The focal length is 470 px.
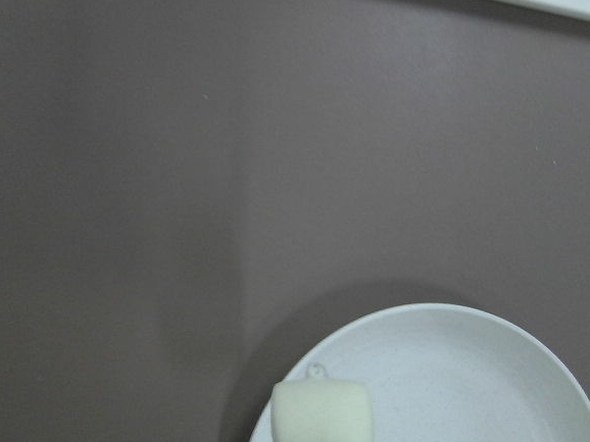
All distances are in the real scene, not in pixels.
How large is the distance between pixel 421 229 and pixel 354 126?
75mm

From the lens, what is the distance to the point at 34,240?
26.0 centimetres

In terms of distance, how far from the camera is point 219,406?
0.849 ft

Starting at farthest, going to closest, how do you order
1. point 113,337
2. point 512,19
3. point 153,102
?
point 512,19 > point 153,102 > point 113,337

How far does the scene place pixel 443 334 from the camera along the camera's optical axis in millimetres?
267

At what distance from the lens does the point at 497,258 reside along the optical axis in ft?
0.950

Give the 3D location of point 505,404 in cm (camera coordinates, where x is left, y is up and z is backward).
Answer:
(-12.1, -10.6, -27.2)

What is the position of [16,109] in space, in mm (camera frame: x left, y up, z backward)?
(158, 63, -269)

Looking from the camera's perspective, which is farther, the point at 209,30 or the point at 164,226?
the point at 209,30

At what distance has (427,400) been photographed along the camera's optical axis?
269 mm

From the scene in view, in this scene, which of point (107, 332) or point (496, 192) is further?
point (496, 192)

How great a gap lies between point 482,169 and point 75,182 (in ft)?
0.797

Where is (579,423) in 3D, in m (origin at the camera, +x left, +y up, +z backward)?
(-0.155, -0.110, -0.257)

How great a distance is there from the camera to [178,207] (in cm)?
27.3

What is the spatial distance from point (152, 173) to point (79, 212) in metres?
0.046

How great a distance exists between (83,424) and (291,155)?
0.615 feet

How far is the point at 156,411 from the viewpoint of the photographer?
255 millimetres

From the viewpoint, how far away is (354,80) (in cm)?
29.6

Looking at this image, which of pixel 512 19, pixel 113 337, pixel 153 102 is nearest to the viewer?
pixel 113 337

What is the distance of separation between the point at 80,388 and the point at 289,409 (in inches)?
6.53

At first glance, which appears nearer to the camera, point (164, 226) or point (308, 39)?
point (164, 226)

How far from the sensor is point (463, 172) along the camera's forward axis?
29.5cm

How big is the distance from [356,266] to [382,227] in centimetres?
2.9
